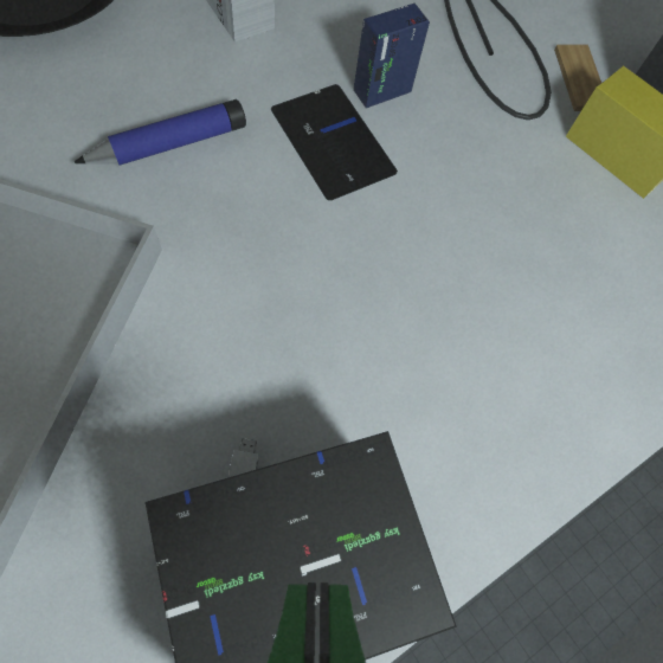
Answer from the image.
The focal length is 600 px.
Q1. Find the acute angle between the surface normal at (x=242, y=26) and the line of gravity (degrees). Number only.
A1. 90

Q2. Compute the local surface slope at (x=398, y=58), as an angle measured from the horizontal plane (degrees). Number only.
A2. 90

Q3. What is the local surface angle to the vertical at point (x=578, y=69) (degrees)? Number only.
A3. 90

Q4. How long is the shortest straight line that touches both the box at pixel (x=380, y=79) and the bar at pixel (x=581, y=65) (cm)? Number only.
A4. 12

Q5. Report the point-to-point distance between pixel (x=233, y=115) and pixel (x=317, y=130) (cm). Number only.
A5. 6

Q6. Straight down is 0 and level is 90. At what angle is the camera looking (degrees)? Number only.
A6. 24

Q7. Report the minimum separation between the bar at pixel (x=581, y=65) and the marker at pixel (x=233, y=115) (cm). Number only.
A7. 24

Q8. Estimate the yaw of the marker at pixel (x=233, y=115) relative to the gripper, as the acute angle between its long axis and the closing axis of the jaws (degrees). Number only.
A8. 26

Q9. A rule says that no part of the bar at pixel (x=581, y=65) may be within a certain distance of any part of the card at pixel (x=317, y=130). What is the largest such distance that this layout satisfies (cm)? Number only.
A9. 15

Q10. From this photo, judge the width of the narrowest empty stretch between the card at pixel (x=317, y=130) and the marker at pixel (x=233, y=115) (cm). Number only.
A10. 2

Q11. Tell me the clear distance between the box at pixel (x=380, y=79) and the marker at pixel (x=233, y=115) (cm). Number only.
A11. 8

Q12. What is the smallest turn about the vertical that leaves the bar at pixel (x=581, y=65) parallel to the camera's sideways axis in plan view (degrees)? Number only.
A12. 84

